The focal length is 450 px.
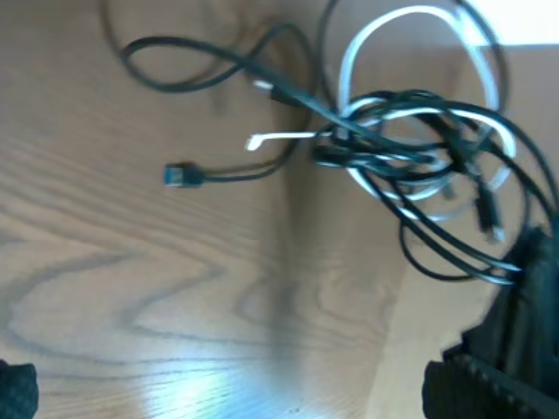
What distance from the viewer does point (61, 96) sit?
0.235 meters

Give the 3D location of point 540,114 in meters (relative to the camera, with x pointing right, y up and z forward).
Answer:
(0.467, 0.171, 0.870)

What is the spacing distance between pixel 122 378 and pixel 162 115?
0.627 feet

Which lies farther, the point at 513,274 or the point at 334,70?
the point at 334,70

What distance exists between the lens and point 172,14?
29.1cm

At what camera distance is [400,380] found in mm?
898

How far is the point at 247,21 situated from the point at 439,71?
1.898ft

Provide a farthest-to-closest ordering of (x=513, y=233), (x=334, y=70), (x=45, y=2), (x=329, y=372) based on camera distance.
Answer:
(x=513, y=233) → (x=329, y=372) → (x=334, y=70) → (x=45, y=2)

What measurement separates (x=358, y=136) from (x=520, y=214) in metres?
0.714

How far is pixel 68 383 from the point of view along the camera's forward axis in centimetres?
27.5

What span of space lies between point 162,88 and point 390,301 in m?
0.713

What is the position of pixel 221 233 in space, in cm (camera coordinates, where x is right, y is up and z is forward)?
(-5.1, -2.1, 38.3)

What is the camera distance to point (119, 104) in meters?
0.269

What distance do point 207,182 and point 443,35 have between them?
2.064ft

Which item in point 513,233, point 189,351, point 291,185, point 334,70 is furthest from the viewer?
point 513,233

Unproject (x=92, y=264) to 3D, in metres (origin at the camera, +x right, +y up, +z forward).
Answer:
(-0.119, -0.035, 0.274)

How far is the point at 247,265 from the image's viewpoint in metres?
0.430

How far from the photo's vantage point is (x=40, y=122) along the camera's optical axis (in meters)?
0.228

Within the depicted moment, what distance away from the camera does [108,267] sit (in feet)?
0.935

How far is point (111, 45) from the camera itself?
0.840ft

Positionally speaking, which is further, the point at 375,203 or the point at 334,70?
the point at 375,203

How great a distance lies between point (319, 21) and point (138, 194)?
26.9cm

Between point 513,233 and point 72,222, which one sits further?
point 513,233
